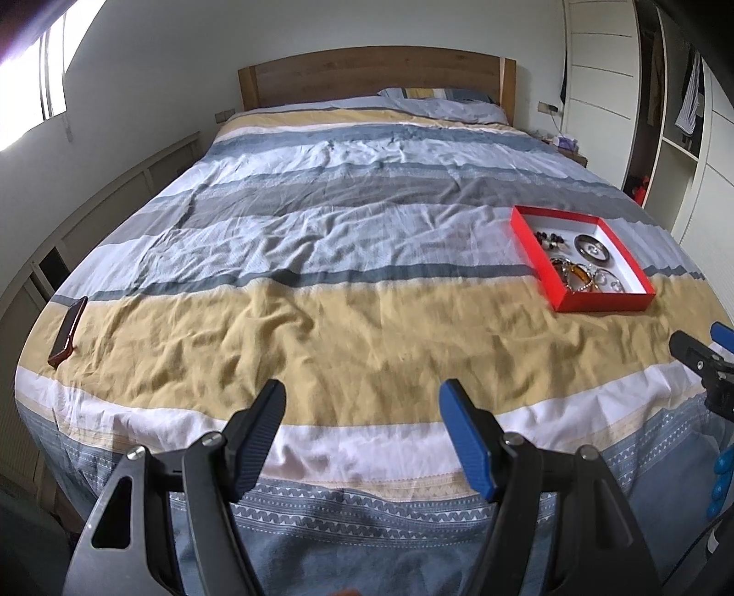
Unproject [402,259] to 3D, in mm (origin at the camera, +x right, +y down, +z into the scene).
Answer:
(51, -64, 358)

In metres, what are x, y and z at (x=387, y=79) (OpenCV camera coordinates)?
(0.153, -1.458, 1.344)

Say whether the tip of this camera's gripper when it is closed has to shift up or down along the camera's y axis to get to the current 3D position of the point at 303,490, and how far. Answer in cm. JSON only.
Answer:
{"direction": "down", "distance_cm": 9.3}

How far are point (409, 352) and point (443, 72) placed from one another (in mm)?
1929

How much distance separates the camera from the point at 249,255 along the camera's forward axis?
1.267 feet

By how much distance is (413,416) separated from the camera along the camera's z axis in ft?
0.708

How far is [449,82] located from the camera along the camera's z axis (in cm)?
132.4

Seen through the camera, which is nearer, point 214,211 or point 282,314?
point 282,314

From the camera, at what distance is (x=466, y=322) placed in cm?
27.9

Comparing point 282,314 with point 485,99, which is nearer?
point 282,314

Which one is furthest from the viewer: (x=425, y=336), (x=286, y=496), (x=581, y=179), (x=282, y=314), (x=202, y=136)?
(x=202, y=136)

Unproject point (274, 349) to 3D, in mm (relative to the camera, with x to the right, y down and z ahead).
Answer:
(-88, 40, 266)

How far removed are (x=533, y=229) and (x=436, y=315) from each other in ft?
0.948

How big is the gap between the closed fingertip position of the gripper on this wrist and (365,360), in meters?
0.120

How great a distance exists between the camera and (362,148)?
78.7 centimetres

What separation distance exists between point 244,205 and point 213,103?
1.787 meters

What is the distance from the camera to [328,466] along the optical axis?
19.1 cm

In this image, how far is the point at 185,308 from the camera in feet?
1.045

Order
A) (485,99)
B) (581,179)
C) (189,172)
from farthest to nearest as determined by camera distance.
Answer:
(485,99) → (189,172) → (581,179)

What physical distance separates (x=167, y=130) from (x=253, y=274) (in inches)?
72.49

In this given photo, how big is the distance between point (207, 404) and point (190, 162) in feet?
6.951

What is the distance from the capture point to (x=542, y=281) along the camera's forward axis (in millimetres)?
316

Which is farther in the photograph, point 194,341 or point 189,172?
point 189,172

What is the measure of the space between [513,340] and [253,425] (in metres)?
0.258

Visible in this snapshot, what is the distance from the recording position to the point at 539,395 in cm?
21.3

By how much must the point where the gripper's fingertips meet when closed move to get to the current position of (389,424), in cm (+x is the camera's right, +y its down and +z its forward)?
(2.1, 5.8, 8.1)

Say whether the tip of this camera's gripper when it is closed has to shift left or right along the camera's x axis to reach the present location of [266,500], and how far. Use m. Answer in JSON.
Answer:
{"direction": "left", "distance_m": 0.066}
